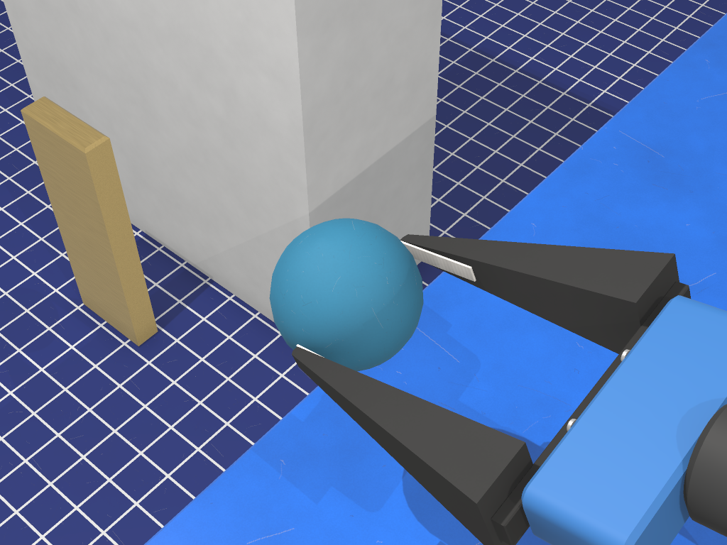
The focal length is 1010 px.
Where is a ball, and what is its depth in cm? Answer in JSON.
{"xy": [347, 293], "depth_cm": 40.6}
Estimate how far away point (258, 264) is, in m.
1.467
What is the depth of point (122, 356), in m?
1.505
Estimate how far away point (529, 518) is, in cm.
33.0
